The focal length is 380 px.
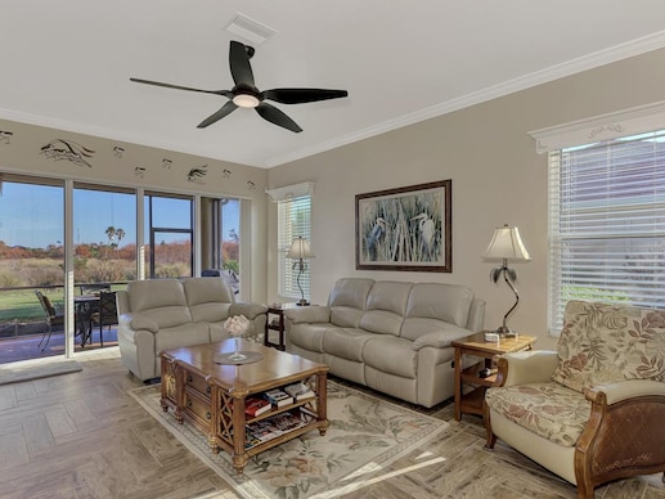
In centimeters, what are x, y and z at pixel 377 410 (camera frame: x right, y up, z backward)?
(38, -136, -319)

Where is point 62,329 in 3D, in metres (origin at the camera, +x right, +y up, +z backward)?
(-3.45, -1.03, -4.75)

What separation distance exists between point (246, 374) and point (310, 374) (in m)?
0.45

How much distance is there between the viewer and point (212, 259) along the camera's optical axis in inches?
245

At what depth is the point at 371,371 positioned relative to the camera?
3.51 metres

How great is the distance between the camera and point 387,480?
2241 millimetres

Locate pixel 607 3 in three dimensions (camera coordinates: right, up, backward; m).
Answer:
(1.80, 1.62, -2.52)

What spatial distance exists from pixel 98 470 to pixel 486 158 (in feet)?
13.3

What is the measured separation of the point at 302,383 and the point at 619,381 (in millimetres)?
2022

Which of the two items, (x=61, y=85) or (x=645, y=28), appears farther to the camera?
(x=61, y=85)

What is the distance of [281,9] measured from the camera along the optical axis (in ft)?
8.26

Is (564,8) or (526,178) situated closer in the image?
(564,8)

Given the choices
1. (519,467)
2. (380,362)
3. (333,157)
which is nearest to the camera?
(519,467)

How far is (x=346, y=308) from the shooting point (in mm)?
4595

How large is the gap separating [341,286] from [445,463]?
8.58 feet

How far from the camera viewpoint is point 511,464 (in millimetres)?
2417

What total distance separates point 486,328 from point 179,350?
9.58ft

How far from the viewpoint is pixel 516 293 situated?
3.46m

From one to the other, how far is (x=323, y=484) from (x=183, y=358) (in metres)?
1.46

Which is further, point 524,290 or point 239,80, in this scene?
point 524,290

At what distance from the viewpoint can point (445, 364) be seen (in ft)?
10.6

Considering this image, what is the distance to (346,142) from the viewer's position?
5.26 meters

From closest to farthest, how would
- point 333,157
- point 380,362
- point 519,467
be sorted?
1. point 519,467
2. point 380,362
3. point 333,157
